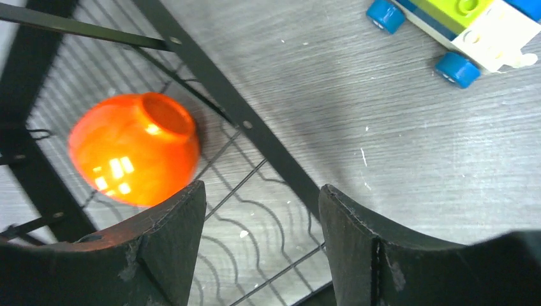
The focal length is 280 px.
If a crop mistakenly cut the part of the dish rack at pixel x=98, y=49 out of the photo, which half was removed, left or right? left
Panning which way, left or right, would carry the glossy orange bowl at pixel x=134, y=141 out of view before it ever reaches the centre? right
